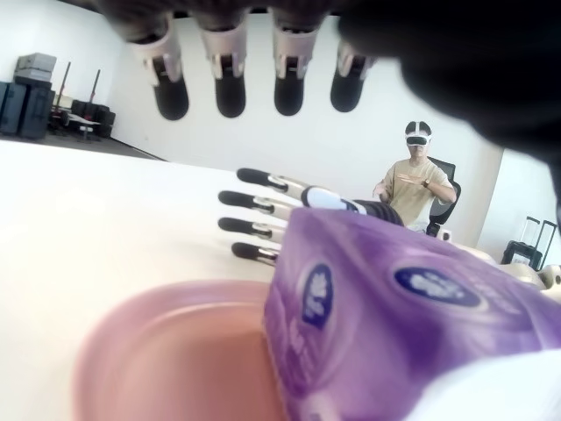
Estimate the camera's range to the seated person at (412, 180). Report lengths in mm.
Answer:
Measured from the camera, the seated person at (412, 180) is 2046 mm away.
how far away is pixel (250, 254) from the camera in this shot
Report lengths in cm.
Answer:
In camera coordinates, pixel (250, 254) has a depth of 32.0 cm.
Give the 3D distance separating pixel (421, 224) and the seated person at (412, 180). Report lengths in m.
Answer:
Pixel (421, 224) and the seated person at (412, 180) sit about 0.263 m from each other.
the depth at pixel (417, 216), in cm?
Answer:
Pixel (417, 216) sits 203.7 cm from the camera.
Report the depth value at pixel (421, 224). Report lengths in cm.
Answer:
Measured from the camera, pixel (421, 224) is 204.6 cm away.
